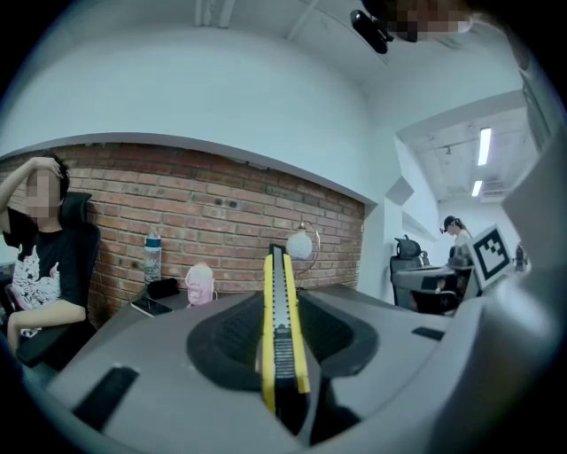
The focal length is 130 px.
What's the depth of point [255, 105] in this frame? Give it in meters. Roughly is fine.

~0.53 m

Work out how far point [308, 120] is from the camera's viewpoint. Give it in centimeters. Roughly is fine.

~67 cm

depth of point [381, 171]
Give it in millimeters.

~910 mm

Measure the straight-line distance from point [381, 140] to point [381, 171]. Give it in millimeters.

~309 mm

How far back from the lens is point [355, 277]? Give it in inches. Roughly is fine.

~39 in

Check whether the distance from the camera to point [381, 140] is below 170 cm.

yep

